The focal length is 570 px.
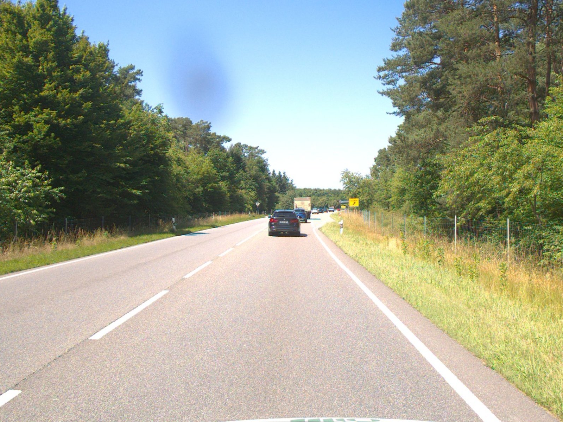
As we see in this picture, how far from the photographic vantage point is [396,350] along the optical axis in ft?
20.7

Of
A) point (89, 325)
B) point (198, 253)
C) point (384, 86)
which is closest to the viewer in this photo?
point (89, 325)

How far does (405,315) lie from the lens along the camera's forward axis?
8322 millimetres

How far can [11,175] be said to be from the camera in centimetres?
2234

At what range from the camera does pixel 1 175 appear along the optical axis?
22.7m

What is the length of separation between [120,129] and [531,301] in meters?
28.8

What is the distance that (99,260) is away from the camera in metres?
17.0

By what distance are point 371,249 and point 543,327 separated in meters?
14.2

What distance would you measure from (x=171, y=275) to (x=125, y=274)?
113 centimetres

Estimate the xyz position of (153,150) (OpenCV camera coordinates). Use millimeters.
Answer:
(-9678, -4404, 43606)

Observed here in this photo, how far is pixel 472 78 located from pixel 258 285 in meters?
19.3

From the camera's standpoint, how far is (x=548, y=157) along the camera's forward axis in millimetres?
18212

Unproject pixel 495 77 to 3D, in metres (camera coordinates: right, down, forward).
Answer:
(10.02, -5.94, 26.10)

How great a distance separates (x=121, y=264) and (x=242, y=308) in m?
7.95

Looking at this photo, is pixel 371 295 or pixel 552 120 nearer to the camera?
pixel 371 295

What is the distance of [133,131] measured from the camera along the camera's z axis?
39136mm

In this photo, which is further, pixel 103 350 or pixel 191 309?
pixel 191 309

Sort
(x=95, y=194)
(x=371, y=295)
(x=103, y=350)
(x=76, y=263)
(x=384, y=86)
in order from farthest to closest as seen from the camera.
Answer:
1. (x=384, y=86)
2. (x=95, y=194)
3. (x=76, y=263)
4. (x=371, y=295)
5. (x=103, y=350)

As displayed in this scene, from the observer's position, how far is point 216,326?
7.51 meters

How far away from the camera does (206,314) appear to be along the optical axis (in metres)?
8.23

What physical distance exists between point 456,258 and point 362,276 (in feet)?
7.53

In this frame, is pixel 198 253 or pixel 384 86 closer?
pixel 198 253

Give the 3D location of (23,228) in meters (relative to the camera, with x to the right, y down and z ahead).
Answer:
(-10.86, 0.70, 24.47)
